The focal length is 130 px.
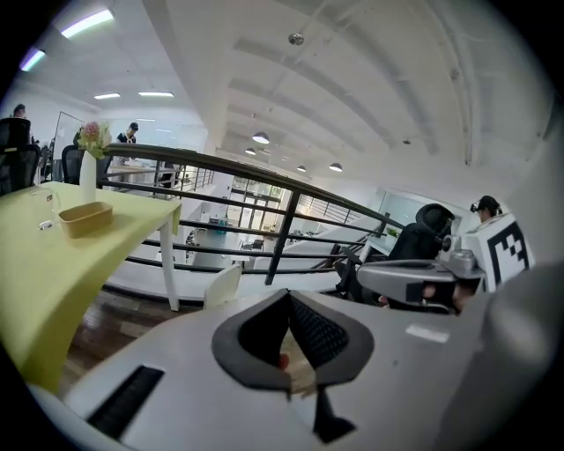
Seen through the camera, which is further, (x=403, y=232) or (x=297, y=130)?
(x=297, y=130)

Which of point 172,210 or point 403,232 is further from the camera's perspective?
point 403,232

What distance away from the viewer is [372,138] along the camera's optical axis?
363.9cm

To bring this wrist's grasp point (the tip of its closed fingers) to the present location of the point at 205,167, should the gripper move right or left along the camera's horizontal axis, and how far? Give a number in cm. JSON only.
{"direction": "left", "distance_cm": 43.6}

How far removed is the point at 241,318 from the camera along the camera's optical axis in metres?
0.064

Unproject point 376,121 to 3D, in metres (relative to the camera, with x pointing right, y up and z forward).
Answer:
(2.669, 2.952, 2.760)

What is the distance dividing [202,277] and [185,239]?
2.828 meters

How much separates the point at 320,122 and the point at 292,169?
3.079 m

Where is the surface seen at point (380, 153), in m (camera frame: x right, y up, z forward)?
(3.734, 2.722, 4.106)

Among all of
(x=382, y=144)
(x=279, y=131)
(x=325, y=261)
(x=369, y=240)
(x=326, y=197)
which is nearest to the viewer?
(x=326, y=197)

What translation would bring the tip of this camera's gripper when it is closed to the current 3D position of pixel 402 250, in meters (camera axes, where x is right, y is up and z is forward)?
(0.654, -0.094, 0.478)

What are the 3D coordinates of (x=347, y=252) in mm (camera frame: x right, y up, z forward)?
(508, -223, 979)

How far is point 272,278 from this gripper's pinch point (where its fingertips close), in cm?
109.6

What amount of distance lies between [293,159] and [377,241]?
622.1cm

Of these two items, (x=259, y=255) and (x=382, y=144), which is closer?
(x=259, y=255)

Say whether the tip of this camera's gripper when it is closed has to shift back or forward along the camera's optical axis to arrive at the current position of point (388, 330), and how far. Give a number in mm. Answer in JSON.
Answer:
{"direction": "back", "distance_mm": 66}

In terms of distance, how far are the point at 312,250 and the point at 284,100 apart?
4390mm

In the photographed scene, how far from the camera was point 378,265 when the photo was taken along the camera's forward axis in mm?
139

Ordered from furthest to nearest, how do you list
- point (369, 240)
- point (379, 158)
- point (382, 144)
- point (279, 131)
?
point (279, 131) > point (379, 158) > point (382, 144) > point (369, 240)

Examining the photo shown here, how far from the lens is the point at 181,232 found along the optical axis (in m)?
2.757

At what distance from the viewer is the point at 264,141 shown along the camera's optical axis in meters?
3.576

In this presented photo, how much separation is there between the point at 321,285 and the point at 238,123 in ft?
21.111

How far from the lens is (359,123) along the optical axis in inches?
126.73

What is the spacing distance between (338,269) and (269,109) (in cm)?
508.9

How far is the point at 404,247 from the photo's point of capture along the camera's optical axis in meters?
0.580

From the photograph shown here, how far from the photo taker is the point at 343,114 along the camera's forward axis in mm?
3133

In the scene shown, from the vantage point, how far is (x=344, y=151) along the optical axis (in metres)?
5.188
